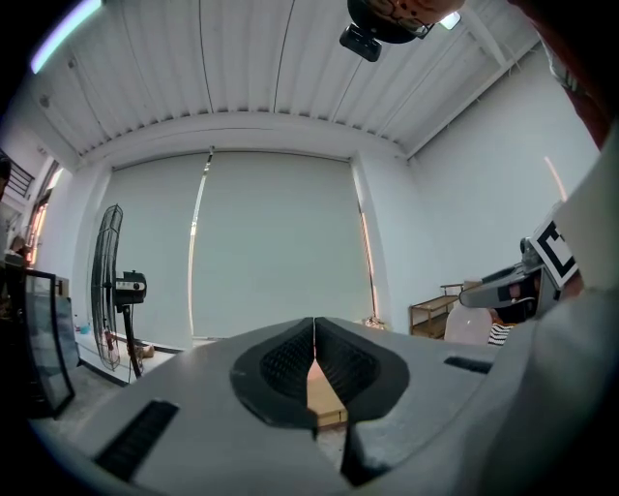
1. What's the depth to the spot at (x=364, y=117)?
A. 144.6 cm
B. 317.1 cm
A. 144.6 cm
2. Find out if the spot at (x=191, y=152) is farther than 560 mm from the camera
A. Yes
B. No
A. Yes
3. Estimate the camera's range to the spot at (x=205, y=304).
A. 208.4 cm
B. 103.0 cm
B. 103.0 cm
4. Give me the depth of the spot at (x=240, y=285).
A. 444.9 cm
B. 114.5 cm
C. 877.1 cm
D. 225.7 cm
B. 114.5 cm
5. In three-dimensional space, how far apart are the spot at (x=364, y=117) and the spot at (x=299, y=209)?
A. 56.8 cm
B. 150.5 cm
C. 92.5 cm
B. 150.5 cm
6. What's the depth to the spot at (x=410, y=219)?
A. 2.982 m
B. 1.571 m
B. 1.571 m
